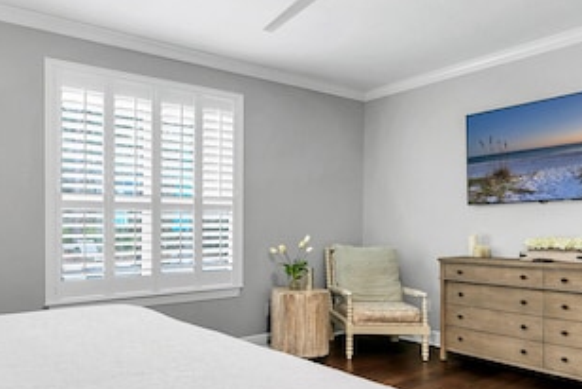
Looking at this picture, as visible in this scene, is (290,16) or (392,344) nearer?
(290,16)

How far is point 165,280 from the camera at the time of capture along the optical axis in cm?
383

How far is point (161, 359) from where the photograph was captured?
141 centimetres

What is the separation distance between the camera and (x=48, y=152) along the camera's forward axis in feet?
10.6

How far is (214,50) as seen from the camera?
13.8 feet

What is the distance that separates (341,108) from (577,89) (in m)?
1.90

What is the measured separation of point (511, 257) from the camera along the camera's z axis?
466cm

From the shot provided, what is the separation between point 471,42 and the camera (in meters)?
4.51

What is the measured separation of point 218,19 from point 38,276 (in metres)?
2.16

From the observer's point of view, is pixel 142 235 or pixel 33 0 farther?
pixel 142 235

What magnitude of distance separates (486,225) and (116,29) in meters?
3.45

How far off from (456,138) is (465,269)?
1.26 m

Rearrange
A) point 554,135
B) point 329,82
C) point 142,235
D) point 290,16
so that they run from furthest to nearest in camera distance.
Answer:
1. point 329,82
2. point 554,135
3. point 142,235
4. point 290,16

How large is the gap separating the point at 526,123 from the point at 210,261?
2.70 meters

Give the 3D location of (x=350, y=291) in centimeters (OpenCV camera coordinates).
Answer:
(50, 91, 474)

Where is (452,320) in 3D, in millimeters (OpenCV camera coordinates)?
(1273, 1070, 4435)

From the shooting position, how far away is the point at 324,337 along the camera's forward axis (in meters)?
4.31

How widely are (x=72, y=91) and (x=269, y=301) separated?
8.11 feet

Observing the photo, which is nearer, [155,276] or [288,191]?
[155,276]

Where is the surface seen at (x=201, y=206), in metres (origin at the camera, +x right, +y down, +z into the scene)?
(-0.76, 0.11, 4.13)

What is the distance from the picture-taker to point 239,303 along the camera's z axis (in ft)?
14.3

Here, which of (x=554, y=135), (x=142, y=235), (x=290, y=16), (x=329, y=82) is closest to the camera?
(x=290, y=16)

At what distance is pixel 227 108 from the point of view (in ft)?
14.6
